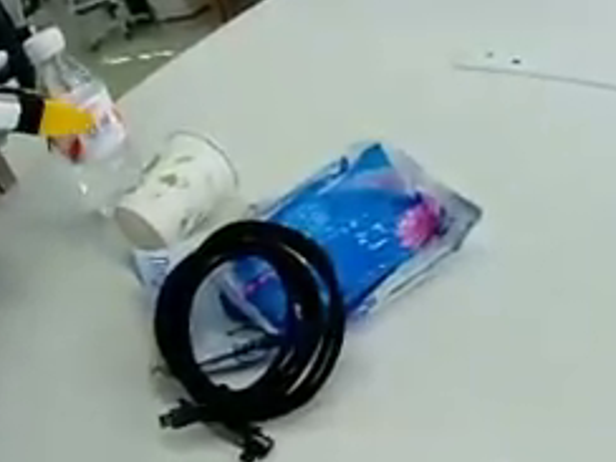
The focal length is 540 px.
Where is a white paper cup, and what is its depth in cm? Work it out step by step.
Location: (190, 177)
Edge pixels: (131, 242), (218, 148)
Span in pixels = √((218 - 131)² + (242 - 148)²) = 128 px
True span ≈ 9.6 cm
Distance = focal length × true span / span in pixels = 540 × 9.6 / 128 = 40.5 cm
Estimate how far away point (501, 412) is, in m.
0.238
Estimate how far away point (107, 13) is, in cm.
422.9
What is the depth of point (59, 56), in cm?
37.6
